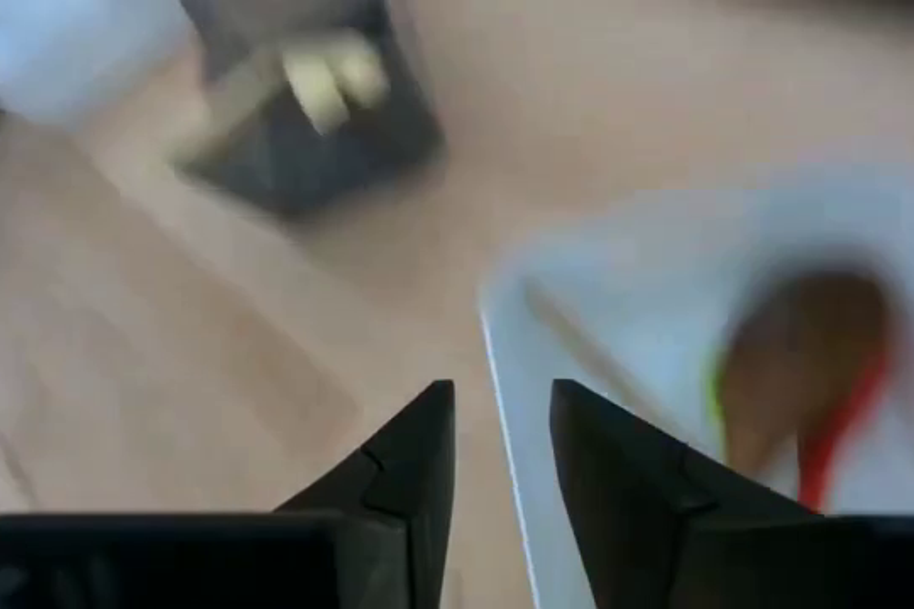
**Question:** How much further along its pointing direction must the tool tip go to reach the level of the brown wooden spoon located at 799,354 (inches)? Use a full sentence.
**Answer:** Counting only the direction the gripper points, the brown wooden spoon located at 799,354 is ahead of the jaw tips by 3.8 inches.

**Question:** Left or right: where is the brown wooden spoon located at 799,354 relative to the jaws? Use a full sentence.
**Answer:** In this image, the brown wooden spoon located at 799,354 sits on the gripper's right.

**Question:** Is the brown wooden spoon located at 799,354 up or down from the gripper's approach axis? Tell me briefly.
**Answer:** Go down.

